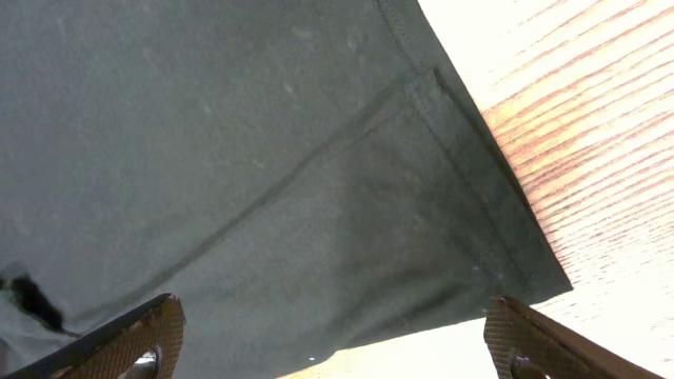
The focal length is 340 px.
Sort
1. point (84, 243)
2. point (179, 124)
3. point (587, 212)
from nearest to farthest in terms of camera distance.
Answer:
point (587, 212)
point (179, 124)
point (84, 243)

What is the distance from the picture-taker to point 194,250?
0.838 ft

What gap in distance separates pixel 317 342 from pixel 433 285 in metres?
0.095

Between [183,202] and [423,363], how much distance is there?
197mm

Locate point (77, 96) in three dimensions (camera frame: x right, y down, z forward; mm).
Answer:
(-193, -69, 255)

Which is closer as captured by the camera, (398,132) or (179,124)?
(398,132)

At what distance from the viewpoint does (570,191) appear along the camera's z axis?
16.7 centimetres

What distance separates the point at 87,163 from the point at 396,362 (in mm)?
276

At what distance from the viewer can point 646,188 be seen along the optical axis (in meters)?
0.157

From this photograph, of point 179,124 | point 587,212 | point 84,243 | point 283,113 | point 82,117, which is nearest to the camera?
point 587,212

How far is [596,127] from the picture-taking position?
0.157 metres

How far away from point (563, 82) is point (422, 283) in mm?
127

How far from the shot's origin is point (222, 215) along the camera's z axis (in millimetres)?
239

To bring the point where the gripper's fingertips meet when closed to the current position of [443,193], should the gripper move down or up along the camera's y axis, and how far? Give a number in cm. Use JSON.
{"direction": "up", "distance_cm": 3.2}

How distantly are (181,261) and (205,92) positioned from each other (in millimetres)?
131

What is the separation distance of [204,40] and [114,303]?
245mm

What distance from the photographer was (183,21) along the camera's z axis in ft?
0.693

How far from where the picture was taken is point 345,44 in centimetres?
18.4

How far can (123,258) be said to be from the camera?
283 millimetres

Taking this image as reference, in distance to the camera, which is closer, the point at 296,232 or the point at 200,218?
the point at 296,232

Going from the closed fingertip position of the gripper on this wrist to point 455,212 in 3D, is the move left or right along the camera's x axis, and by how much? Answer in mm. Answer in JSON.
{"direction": "right", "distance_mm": 67}

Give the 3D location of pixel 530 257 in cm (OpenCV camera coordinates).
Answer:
(10.4, 3.7, 18.0)

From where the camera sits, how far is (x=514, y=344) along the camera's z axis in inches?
3.18

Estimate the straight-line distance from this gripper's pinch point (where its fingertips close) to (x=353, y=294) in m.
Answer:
0.131

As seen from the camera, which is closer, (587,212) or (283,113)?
(587,212)

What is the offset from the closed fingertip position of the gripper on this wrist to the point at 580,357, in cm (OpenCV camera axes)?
(4.4, -0.5, -3.4)

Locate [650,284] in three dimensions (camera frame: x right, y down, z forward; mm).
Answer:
(155, 47, 165)
